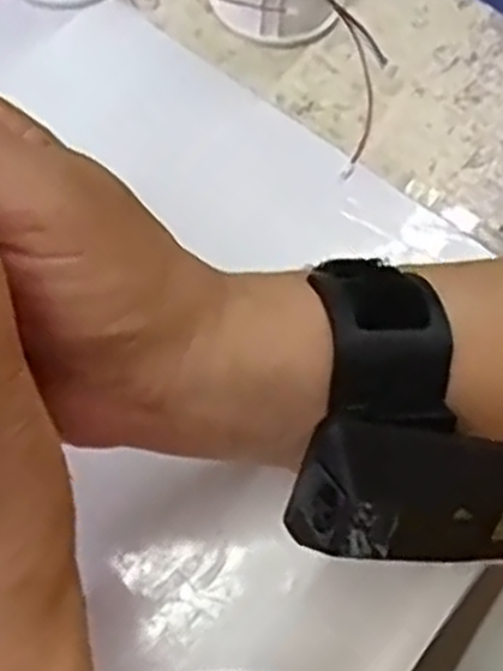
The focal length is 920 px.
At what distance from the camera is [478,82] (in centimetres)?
39.2

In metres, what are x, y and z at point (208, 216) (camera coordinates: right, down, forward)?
(-0.017, -0.047, 0.368)

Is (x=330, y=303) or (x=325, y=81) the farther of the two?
(x=325, y=81)

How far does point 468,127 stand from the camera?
38.1 cm

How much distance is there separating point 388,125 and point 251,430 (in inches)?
7.15

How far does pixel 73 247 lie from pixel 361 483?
0.280ft

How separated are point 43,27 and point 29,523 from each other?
0.851ft

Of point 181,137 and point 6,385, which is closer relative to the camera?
point 6,385

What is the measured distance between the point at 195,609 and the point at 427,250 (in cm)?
16.1

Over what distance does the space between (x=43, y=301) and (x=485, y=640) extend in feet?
0.99

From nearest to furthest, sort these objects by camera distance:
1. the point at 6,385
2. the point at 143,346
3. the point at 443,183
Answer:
the point at 6,385, the point at 143,346, the point at 443,183

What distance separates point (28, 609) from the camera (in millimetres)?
205

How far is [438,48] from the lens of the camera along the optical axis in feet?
1.31

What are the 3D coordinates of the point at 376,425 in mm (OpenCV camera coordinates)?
(32, 23, 232)

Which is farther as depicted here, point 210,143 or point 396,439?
point 210,143

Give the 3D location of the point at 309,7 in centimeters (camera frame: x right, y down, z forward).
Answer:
(2.4, -13.3, 37.7)

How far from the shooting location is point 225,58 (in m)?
0.39

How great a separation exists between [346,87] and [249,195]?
2.58 inches

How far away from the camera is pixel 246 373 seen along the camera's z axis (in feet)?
0.78

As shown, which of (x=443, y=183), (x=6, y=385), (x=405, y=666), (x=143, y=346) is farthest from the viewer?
(x=443, y=183)

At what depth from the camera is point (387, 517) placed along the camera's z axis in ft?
0.70

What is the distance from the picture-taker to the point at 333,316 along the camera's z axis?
0.809 ft

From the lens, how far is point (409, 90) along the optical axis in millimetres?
388
